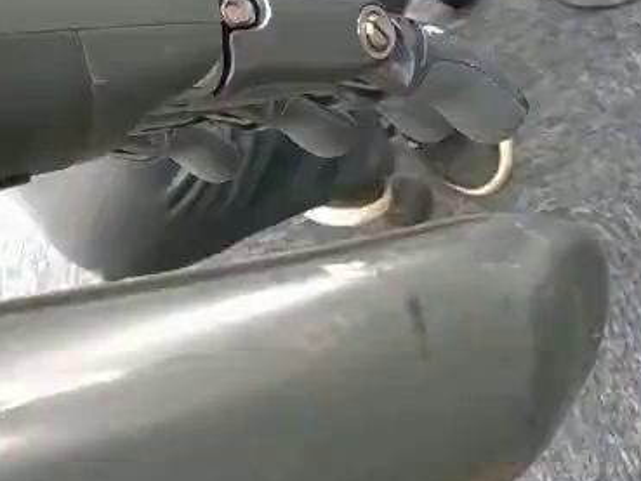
Which of the spot at pixel (577,176) and the spot at pixel (542,6) is at the greater distance from the camera?

Given the spot at pixel (577,176) and the spot at pixel (542,6), the farther one from the lens is the spot at pixel (542,6).

Find the depth of the spot at pixel (598,398). (Unit: centimetres)

The distance between the lens and the spot at pixel (598,398) is 62.1cm.

Between the spot at pixel (603,448) and the spot at pixel (454,205), which is nearer the lens?

When the spot at pixel (454,205) and the spot at pixel (603,448) are compared by distance to the camera, the closer is the spot at pixel (603,448).

Can you tell how far the spot at pixel (584,474) is from the camera, in centimetres?

Judging by eye, the spot at pixel (584,474) is 59.4cm from the camera.

Please give distance of the spot at pixel (584,474) from the spot at pixel (598,398). (Unit: centimetres)

From the spot at pixel (584,474) to the spot at pixel (598,398) it is 6.7cm.

